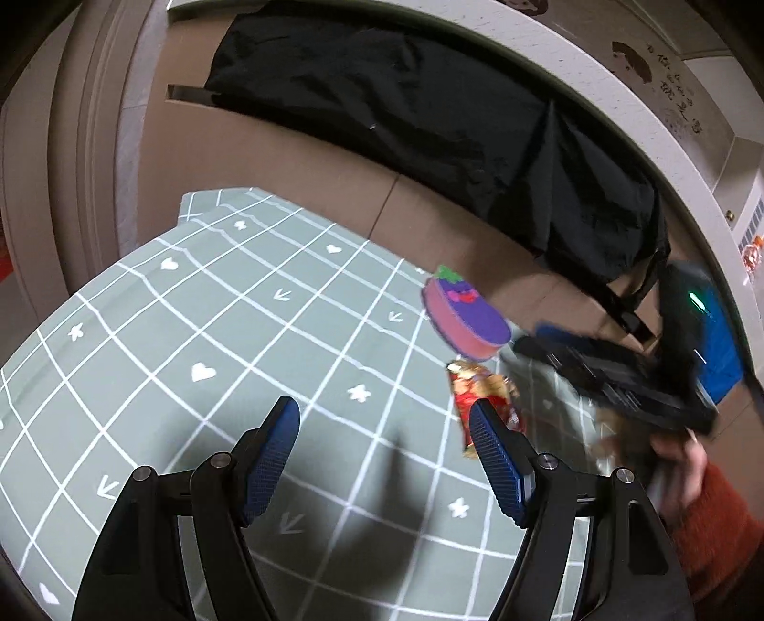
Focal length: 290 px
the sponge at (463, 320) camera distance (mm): 260
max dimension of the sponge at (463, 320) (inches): 4
